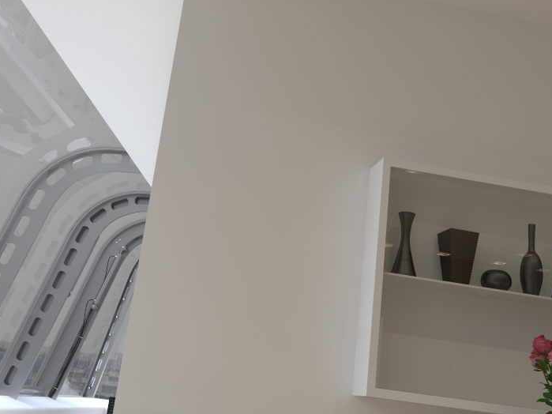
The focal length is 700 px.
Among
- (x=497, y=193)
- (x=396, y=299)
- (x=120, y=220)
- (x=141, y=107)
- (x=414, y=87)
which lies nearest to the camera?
(x=396, y=299)

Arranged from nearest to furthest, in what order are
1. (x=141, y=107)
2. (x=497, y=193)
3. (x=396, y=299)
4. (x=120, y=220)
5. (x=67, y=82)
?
(x=396, y=299) < (x=497, y=193) < (x=141, y=107) < (x=67, y=82) < (x=120, y=220)

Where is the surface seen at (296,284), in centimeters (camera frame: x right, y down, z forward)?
(8, 31, 280)

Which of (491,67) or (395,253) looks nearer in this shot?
(395,253)

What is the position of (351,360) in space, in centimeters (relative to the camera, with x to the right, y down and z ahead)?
(29, 60, 277)

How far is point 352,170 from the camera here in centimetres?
296

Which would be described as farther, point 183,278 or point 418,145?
point 418,145

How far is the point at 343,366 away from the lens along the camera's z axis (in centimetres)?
276

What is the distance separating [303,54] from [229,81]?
0.36 meters

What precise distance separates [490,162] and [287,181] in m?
0.91

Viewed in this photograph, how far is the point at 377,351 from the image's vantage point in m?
2.62

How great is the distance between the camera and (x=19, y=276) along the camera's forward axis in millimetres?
7429

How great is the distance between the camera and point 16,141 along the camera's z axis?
20.1ft

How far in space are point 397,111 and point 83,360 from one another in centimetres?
875

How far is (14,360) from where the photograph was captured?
7.94 m

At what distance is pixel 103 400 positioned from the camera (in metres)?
11.0

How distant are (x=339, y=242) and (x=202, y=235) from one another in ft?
1.84

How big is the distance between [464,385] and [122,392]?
127 cm

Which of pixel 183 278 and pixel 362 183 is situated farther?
pixel 362 183

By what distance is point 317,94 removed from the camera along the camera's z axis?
3015 mm

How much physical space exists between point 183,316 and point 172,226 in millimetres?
354

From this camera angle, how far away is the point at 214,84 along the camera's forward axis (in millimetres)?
2930

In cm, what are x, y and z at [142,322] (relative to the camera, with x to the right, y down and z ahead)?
(-51, 44, 264)
